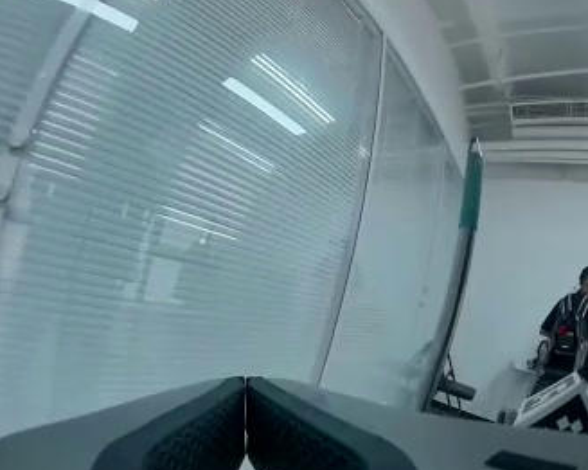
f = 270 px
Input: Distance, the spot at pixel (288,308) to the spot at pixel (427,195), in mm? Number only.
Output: 1333
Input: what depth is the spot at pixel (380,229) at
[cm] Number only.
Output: 124.3
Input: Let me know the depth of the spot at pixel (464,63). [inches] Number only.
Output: 91.5
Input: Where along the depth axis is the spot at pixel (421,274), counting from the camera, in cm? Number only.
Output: 177.5
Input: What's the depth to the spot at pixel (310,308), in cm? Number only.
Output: 92.6
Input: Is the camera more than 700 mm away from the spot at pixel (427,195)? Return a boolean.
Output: True
